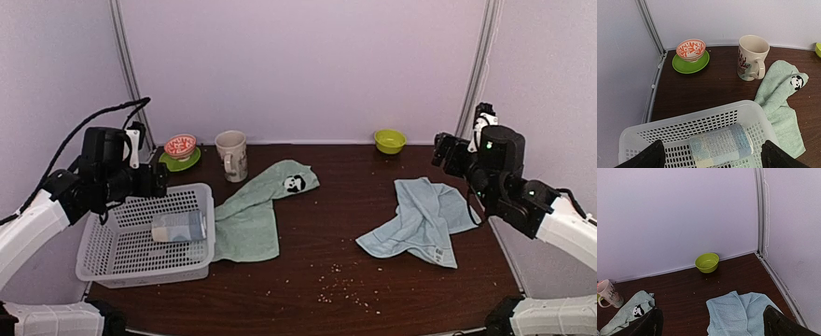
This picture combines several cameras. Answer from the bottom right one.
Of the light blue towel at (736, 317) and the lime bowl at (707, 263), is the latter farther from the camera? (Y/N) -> Y
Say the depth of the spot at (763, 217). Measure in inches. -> roughly 20.0 in
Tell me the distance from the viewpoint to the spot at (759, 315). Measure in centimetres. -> roughly 32.4 cm
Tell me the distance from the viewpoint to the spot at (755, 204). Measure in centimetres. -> roughly 49.5 cm
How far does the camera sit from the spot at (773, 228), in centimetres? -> roughly 47.0 cm
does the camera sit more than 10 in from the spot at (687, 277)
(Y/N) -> Y
